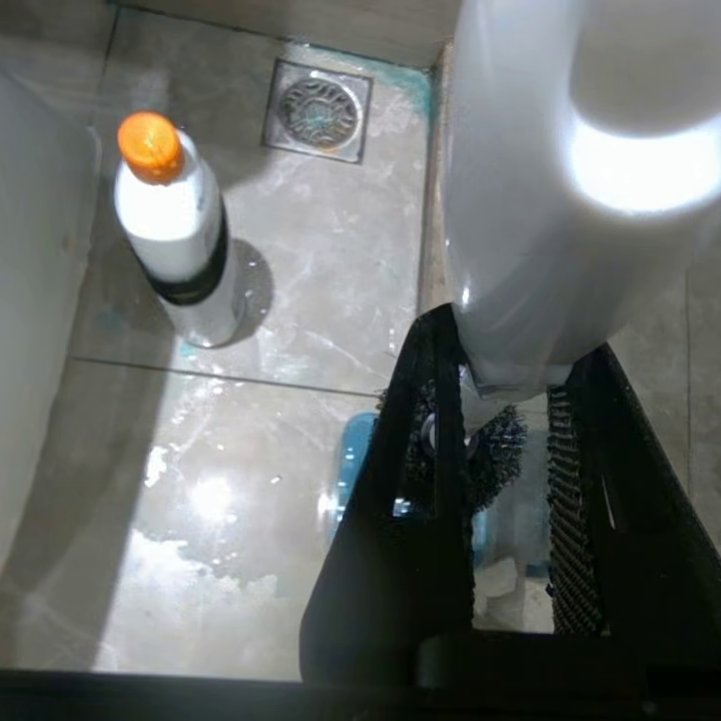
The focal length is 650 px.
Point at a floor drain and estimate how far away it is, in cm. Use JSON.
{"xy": [316, 110], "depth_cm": 67.4}
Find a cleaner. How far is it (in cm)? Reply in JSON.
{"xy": [177, 230], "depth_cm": 38.3}
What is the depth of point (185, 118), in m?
0.637
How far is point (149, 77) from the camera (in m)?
0.637
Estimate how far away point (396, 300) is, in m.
0.646
